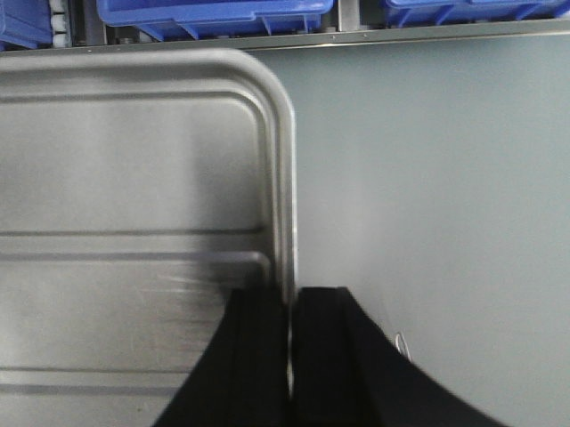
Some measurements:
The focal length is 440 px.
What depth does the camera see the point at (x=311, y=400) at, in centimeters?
Close to 7.5 centimeters.
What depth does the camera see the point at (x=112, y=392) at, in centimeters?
Close to 14.3 centimeters.
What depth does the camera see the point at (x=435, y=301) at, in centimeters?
Close to 99.3 centimeters.
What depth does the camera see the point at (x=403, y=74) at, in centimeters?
Close to 98.9 centimeters.
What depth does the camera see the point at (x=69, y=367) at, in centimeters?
Close to 14.6 centimeters.
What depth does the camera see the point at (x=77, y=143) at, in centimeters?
Close to 13.0 centimeters.
